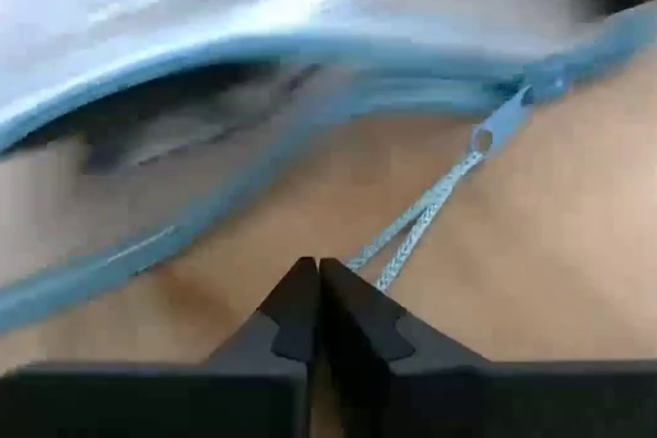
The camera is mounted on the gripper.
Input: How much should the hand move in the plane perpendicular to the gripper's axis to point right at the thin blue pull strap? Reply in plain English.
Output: The lateral and vertical move bringing the gripper in line with the thin blue pull strap is 49 mm right and 38 mm up.
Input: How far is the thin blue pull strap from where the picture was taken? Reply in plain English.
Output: Measured from the camera, the thin blue pull strap is 116 mm away.
